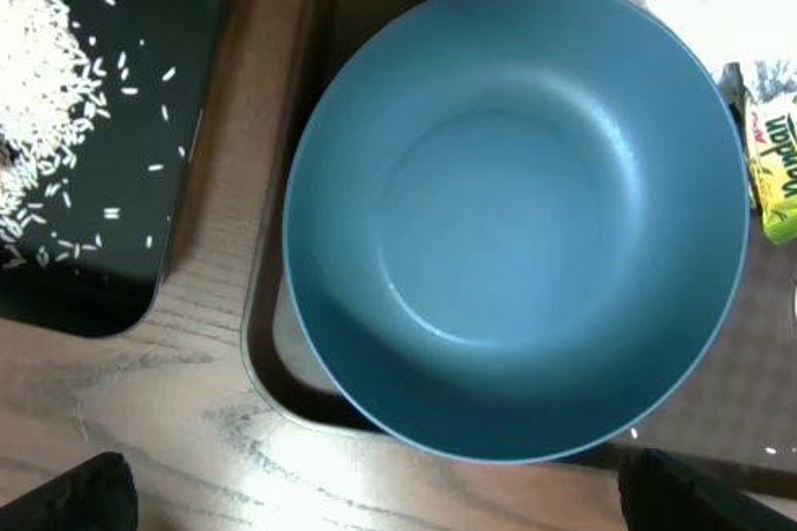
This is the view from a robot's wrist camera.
**Question:** In image coordinates, is the end effector's position left of the shallow black rectangular tray at <778, 397>? Return JSON.
**Answer:** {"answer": true}

**Question:** Would advancing the gripper 7.6 centimeters along its pointing direction leave the fingertips short of the point level with the shallow black rectangular tray at <778, 397>? Return JSON.
**Answer:** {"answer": true}

